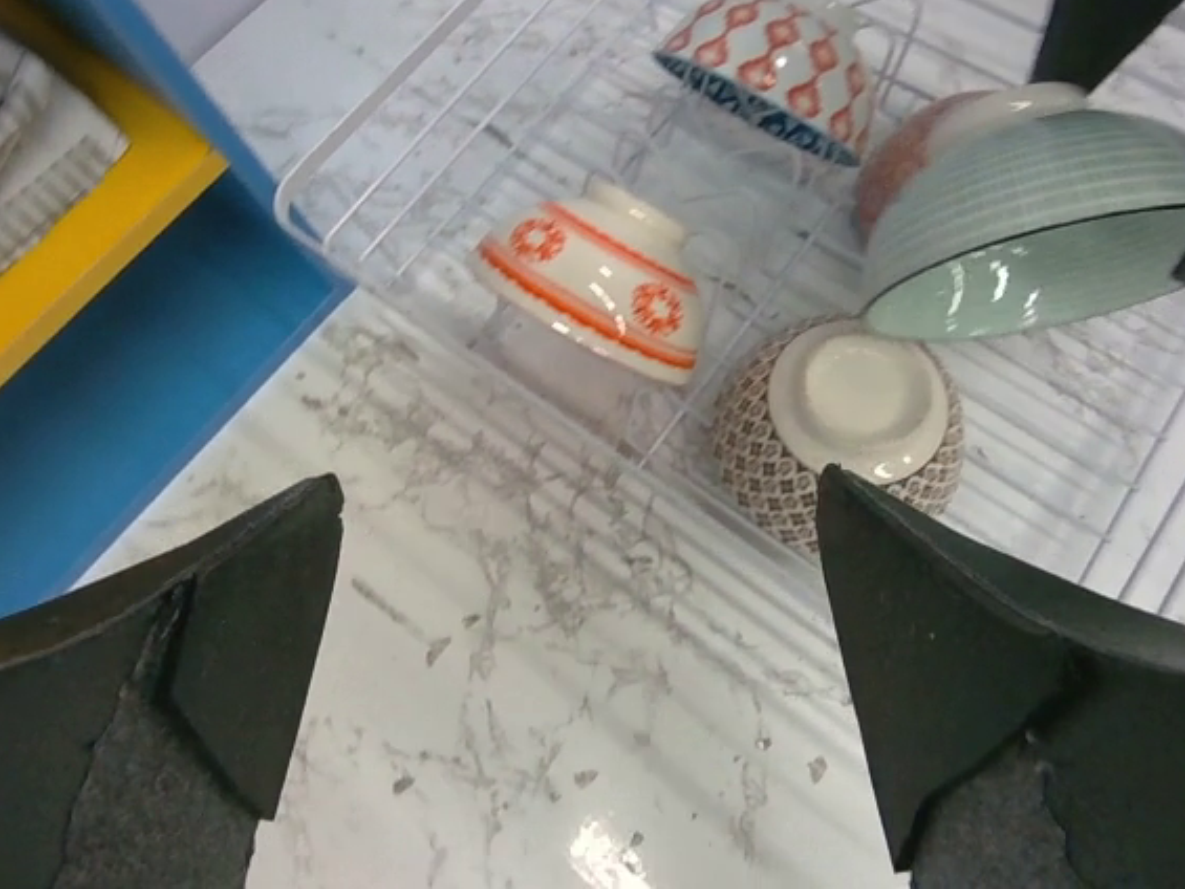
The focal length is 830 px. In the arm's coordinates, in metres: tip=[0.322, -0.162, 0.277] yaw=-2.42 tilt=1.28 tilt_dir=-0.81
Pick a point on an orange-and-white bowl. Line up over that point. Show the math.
Orange-and-white bowl: at (590, 265)
Where the gripper would land: (662, 642)
Offset right in the image ≈ -0.015 m
Offset up in the image ≈ 0.129 m
Image right, in the arm's axes = (cos(yaw), sin(yaw)) = (cos(-2.42), sin(-2.42)) = (-0.751, -0.661)
Image up, in the arm's axes = (-sin(yaw), cos(yaw)) = (0.661, -0.751)
Move = offset right × image right + offset up × image up = -0.015 × (-0.751, -0.661) + 0.129 × (0.661, -0.751) = (0.097, -0.087) m
New position = tip + move = (0.322, -0.162) + (0.097, -0.087) = (0.419, -0.249) m
Length of the move = √(0.097² + (-0.087)²) = 0.130 m
Lined up before the move (within 0.02 m)? 0.130 ≥ 0.02, so no
